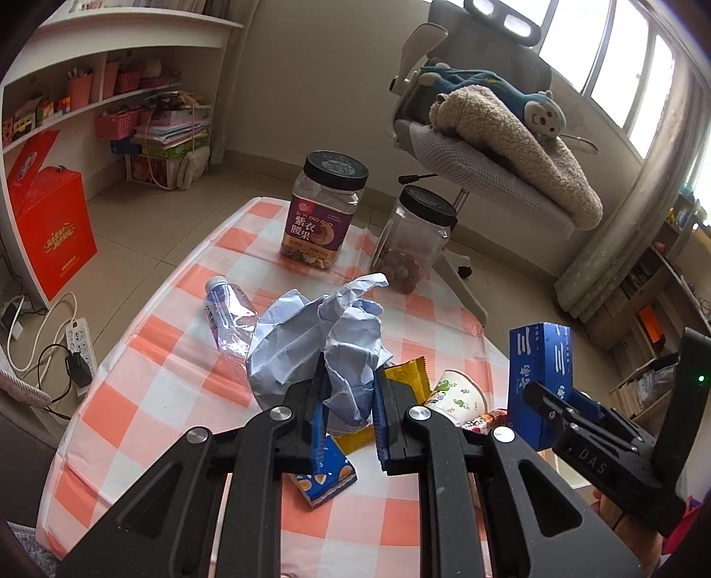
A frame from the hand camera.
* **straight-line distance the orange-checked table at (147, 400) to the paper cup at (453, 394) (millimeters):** 343
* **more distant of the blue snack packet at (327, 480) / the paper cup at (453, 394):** paper cup
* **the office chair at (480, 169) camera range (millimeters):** 411
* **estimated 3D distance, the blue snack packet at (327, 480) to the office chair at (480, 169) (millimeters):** 510
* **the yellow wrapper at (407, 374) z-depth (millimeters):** 276
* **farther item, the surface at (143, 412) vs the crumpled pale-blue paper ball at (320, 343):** surface at (143, 412)
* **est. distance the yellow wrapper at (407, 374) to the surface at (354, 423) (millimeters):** 190
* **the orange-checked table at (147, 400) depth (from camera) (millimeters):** 215
